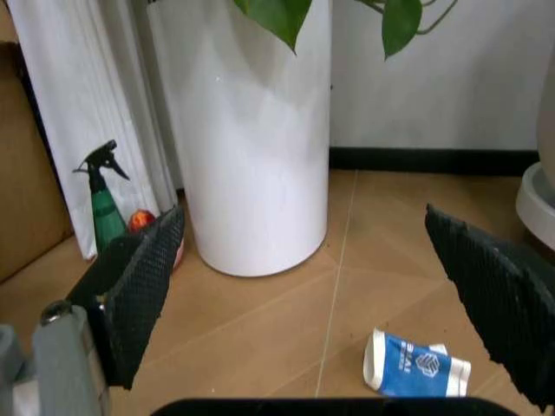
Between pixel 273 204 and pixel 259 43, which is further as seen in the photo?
pixel 273 204

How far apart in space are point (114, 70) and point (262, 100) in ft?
1.281

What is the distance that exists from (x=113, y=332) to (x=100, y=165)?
627mm

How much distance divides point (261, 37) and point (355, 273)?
0.386 m

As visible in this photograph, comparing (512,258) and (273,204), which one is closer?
(512,258)

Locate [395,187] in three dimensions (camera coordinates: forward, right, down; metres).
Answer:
(0.840, 0.367, -0.054)

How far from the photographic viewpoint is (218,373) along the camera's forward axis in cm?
44.9

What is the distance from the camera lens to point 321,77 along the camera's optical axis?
0.531 meters

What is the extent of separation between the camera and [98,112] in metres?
0.649

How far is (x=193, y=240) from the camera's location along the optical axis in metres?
0.742

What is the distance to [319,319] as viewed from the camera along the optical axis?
50.8 centimetres

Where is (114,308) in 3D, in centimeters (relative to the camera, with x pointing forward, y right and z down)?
(6.9, -4.0, 1.8)

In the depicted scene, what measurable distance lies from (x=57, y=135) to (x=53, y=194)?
218mm

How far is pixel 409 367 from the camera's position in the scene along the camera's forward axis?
374 millimetres

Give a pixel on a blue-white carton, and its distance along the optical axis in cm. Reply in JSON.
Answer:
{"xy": [414, 368], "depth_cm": 37.2}

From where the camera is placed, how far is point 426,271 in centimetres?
56.4

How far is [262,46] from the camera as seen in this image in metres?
0.446

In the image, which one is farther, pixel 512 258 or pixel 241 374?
pixel 241 374
